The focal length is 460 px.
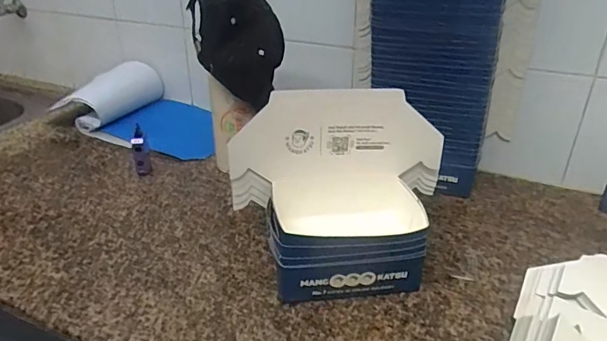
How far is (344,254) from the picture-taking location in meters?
0.549

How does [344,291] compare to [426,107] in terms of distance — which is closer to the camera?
[344,291]

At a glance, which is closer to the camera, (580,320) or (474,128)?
(580,320)

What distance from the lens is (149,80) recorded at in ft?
3.527

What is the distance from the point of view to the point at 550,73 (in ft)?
2.472

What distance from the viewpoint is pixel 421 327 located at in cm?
53.8

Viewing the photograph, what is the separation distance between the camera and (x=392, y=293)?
578 mm

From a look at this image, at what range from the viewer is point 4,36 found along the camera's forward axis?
1183 millimetres

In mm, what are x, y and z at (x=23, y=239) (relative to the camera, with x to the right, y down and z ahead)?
(-409, 101, 676)

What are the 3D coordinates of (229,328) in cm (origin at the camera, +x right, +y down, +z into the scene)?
(-8.6, 18.3, 53.6)

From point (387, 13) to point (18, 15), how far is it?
3.287 ft

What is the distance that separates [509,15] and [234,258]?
54.9 cm

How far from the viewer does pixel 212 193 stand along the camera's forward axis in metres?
0.788

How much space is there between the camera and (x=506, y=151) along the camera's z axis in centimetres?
83.1

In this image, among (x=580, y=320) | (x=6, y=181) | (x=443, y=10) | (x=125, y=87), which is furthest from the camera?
(x=125, y=87)

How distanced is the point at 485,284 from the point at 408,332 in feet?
0.458

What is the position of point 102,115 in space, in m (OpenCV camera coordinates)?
(-0.428, -0.118, 0.986)

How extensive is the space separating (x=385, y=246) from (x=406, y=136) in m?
0.150

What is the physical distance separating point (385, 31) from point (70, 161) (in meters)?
0.620

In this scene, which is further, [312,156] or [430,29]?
[430,29]

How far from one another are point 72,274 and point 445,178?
57.7cm

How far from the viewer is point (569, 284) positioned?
0.565 metres

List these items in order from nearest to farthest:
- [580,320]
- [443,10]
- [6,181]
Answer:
[580,320] < [443,10] < [6,181]
